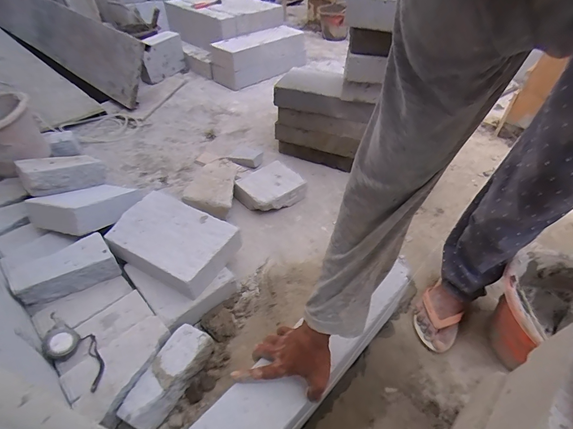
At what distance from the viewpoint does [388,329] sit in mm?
793

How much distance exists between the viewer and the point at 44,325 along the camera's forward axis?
71.1cm

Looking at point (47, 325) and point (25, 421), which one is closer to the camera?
point (25, 421)

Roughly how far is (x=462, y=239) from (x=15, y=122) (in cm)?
136.6

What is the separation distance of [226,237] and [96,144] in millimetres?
1015

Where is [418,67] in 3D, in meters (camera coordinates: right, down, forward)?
(0.094, -0.105, 0.222)

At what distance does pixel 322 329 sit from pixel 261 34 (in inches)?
78.49

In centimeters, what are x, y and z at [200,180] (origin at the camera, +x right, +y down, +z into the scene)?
(-30.9, -12.2, 112.1)

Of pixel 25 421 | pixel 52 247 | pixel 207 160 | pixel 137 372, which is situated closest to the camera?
pixel 25 421

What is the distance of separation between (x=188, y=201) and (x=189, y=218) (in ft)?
0.638

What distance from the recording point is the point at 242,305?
823 mm

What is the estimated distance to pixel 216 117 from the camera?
164.2 centimetres

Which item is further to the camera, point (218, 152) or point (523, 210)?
point (218, 152)

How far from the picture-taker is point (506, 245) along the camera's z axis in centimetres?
60.2

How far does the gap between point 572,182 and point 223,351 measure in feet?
2.388

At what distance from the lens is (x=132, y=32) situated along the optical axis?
7.137 feet

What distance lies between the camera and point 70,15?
1.754 metres

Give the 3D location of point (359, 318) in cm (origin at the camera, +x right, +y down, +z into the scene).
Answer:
(10.2, 14.4, 43.3)

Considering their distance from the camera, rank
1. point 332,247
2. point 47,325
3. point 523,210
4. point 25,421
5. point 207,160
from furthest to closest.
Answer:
point 207,160 → point 47,325 → point 523,210 → point 332,247 → point 25,421

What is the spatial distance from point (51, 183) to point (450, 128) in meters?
1.026

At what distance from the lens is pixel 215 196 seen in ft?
3.419

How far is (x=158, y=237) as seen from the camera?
80.4 cm
